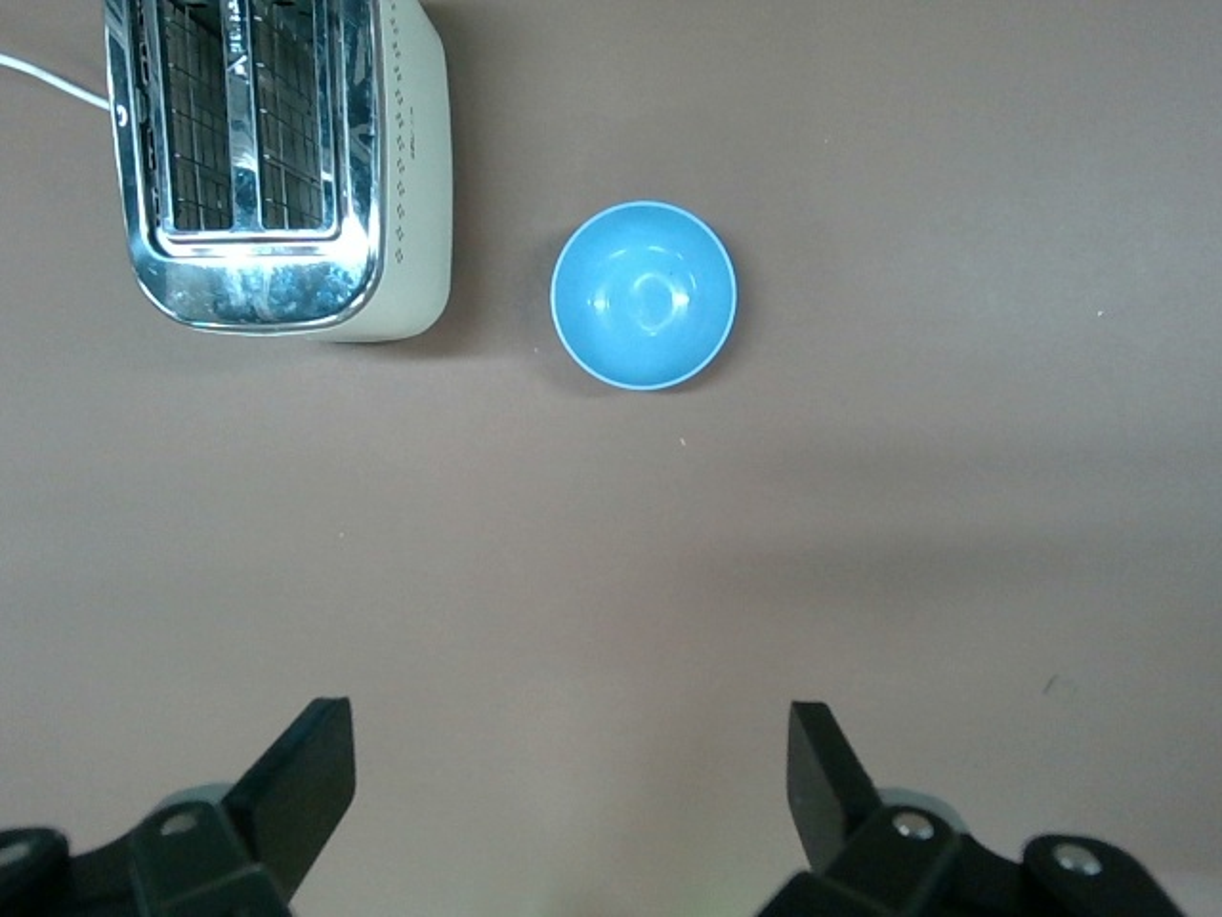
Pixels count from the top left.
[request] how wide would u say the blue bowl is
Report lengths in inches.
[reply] About 5.4 in
